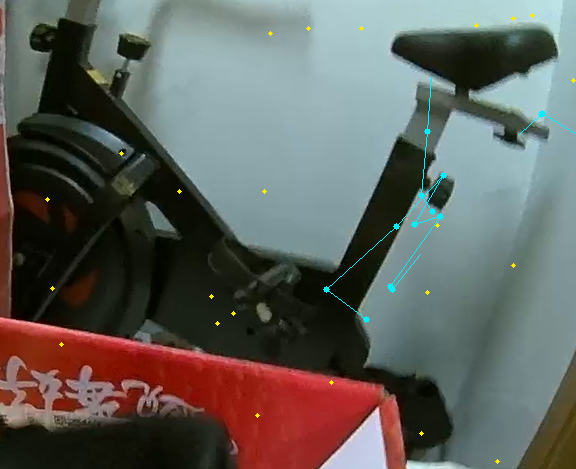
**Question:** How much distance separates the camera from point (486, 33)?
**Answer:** About 27.9 inches

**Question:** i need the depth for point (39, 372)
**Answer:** About 9.2 inches

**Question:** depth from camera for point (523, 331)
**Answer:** About 35.3 inches

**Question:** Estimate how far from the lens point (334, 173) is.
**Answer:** About 45.3 inches

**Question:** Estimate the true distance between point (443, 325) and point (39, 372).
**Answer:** About 42.2 inches

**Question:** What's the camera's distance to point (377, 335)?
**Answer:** About 48.8 inches

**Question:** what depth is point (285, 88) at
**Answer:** About 44.3 inches

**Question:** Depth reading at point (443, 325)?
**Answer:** About 47.1 inches

